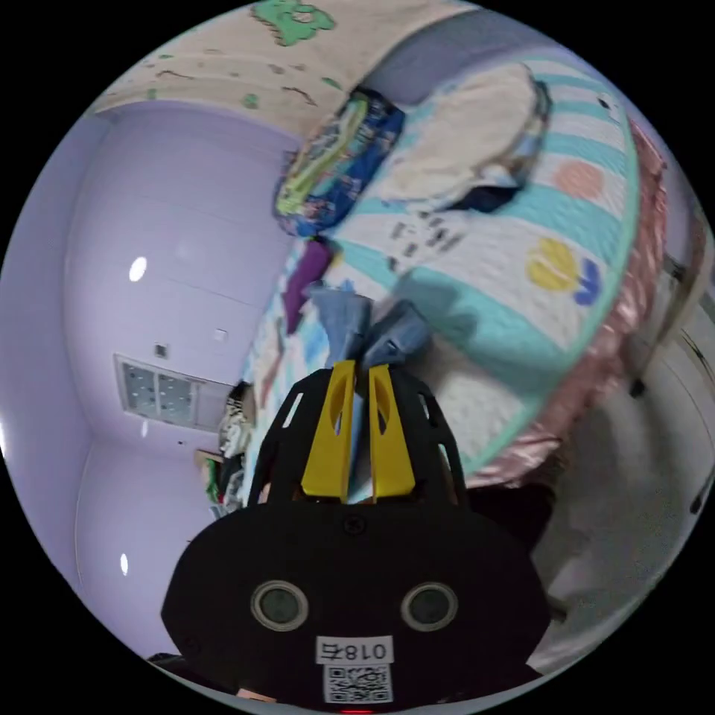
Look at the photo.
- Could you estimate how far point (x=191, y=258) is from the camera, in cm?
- around 136.6 centimetres
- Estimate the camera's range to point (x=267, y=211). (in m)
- around 1.428 metres
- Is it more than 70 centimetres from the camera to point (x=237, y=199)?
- yes
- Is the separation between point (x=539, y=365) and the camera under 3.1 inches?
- no
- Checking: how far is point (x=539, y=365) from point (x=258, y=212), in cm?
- around 205.6 centimetres
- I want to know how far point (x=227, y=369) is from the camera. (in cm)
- around 213.2 centimetres
